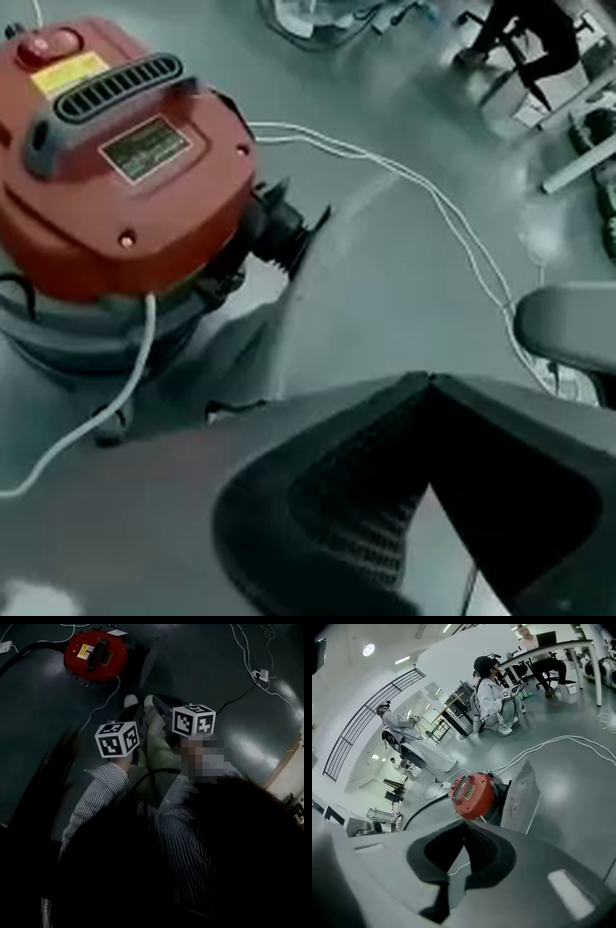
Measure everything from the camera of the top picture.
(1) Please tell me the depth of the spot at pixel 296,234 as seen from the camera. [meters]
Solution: 0.353
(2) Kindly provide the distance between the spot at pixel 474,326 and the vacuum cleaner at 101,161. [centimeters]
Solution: 94.7
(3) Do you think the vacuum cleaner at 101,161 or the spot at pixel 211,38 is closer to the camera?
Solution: vacuum cleaner at 101,161
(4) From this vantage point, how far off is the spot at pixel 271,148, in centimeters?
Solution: 87.0
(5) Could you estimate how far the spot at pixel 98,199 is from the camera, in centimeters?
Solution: 24.6
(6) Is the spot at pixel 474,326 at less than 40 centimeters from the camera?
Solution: no
